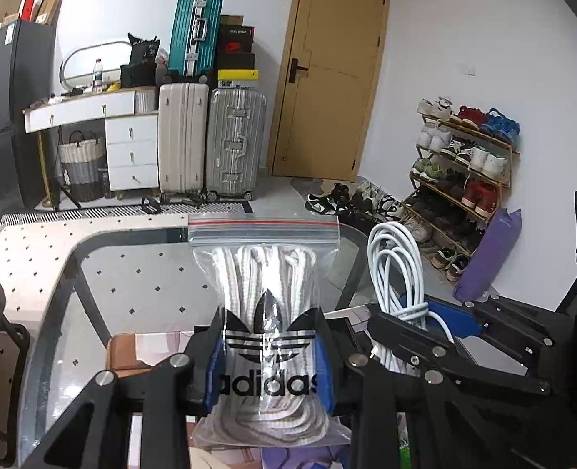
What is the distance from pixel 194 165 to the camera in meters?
1.459

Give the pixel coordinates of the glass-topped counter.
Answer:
(112, 285)

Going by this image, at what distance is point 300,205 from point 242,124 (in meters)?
0.676

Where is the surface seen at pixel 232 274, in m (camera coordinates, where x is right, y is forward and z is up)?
(-0.026, 0.114, -0.018)

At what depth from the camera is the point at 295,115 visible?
196.4cm

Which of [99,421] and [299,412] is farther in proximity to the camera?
[299,412]

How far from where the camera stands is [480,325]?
0.391ft

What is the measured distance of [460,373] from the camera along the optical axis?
0.238 ft

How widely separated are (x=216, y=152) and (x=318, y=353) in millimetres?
1542

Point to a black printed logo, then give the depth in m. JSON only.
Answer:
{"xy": [266, 302], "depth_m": 0.106}

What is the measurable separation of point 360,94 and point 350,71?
24.1cm

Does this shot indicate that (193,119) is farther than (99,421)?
Yes

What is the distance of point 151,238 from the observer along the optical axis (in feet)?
1.591

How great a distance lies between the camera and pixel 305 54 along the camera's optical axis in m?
1.690

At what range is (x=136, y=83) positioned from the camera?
109.6 centimetres

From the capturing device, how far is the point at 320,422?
0.271ft

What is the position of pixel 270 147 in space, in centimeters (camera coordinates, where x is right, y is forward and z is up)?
(-14.5, 205.1, 72.9)

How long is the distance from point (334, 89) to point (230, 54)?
3.313 feet

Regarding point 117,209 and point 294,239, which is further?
point 117,209
